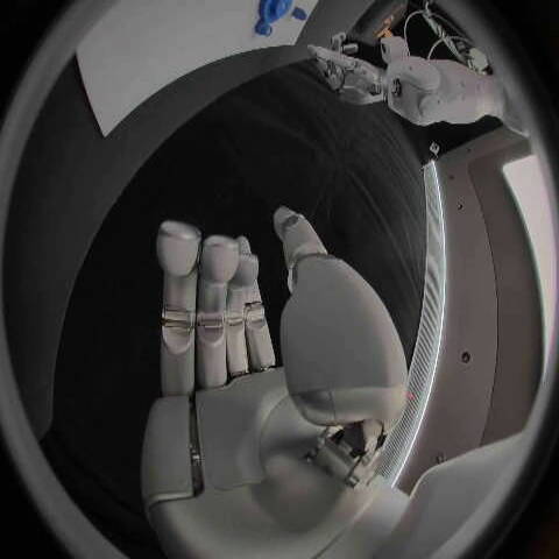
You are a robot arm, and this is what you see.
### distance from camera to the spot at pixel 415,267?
114.7cm

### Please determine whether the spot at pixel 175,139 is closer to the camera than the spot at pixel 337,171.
Yes

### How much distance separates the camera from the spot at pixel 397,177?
111.7cm

